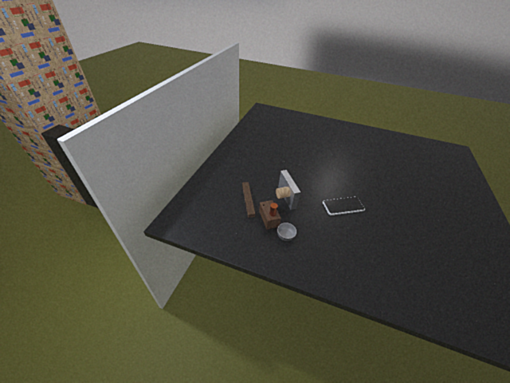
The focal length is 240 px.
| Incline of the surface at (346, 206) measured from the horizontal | 0 deg |
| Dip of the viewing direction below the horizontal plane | 44 deg |
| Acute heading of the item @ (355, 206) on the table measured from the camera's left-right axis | 11 deg |
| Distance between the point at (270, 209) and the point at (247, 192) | 7 in |
